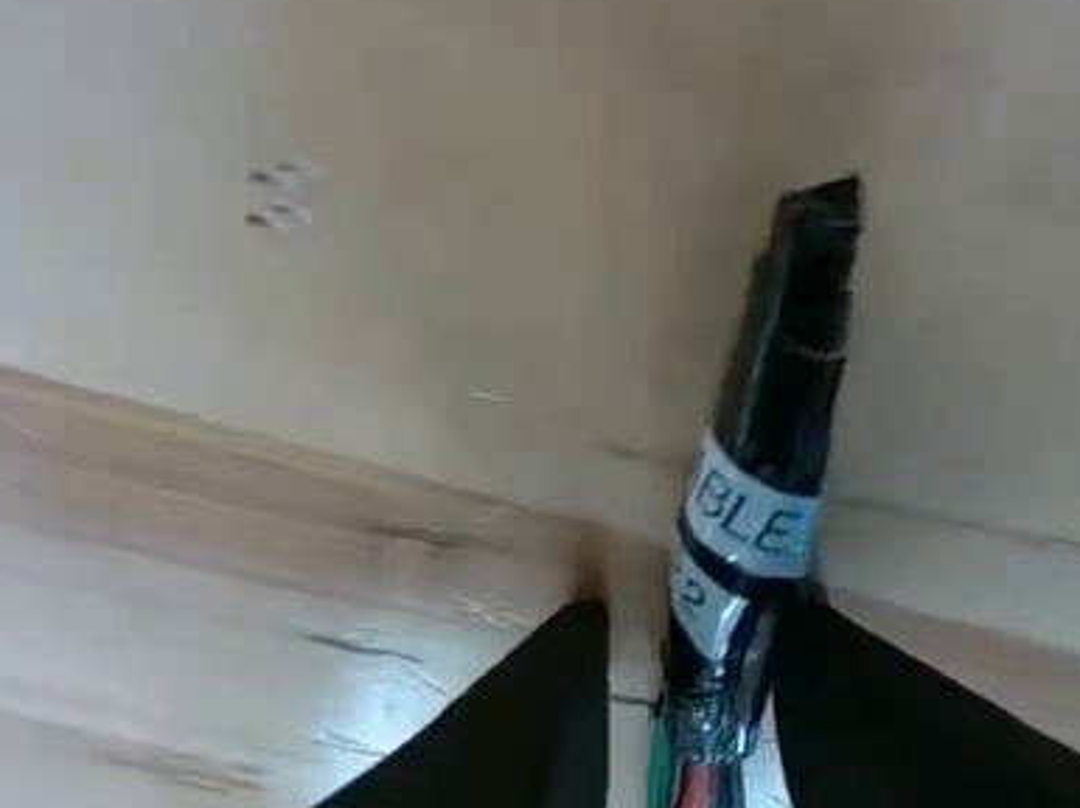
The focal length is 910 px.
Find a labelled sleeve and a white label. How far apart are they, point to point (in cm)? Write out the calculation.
Labelled sleeve: pixel (694, 694), depth ≈ 10.0 cm
White label: pixel (758, 506), depth ≈ 8.8 cm
Gap in the image plane ≈ 2.2 cm
Depth gap = 10.0 - 8.8 = 1.2 cm
Distance = sqrt(gap in the image plane^2 + depth gap^2) = sqrt(2.2^2 + 1.2^2) = 2.5 cm
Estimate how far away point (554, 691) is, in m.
0.08
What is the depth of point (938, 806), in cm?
6.4
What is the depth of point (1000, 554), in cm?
9.4
